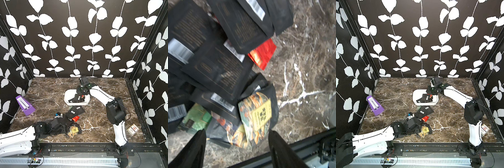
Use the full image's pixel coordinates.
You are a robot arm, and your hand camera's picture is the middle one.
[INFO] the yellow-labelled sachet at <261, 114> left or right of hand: right
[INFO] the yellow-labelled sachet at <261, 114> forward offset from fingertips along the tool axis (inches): 2.2
